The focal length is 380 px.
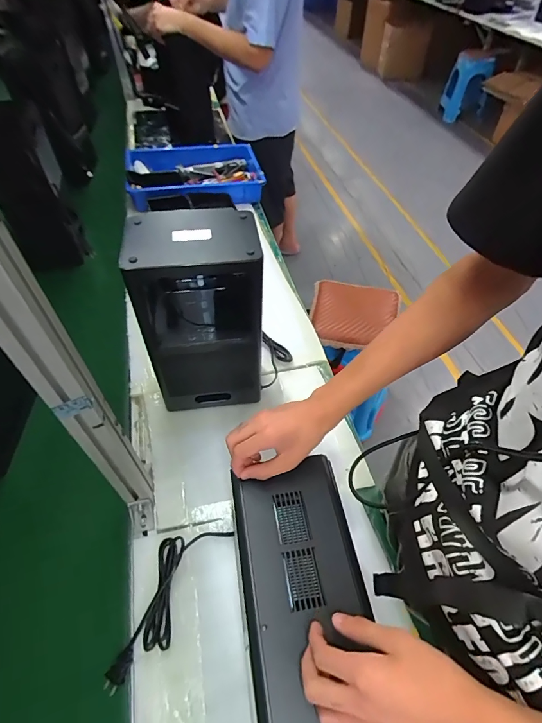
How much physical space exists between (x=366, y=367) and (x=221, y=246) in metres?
0.269

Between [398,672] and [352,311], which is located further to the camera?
[352,311]

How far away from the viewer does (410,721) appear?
0.936 ft

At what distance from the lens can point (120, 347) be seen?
1013 millimetres

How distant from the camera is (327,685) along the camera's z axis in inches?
12.81

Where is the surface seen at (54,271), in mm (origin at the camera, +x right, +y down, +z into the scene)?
(-575, -239, 1015)

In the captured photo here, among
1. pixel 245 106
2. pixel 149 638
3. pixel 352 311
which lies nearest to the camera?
pixel 149 638

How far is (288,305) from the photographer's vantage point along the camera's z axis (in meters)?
1.088

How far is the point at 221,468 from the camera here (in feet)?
2.341

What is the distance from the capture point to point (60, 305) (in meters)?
0.940

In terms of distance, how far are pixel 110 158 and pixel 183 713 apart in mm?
1571

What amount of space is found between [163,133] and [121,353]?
1.163 meters

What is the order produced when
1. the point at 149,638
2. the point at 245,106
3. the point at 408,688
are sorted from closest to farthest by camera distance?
the point at 408,688, the point at 149,638, the point at 245,106

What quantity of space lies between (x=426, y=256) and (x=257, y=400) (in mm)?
2171

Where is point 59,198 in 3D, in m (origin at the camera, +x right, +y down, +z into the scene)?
(-0.522, -0.401, 0.943)

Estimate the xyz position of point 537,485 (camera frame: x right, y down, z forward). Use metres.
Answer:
(0.177, 0.082, 0.254)

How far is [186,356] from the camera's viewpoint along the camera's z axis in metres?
0.646

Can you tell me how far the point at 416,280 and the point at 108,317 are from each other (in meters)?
2.083

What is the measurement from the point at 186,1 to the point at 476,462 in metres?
1.741

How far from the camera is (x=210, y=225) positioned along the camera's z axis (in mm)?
578

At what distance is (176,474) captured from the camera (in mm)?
705

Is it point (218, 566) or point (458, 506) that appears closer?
point (458, 506)

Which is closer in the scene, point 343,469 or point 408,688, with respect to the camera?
point 408,688
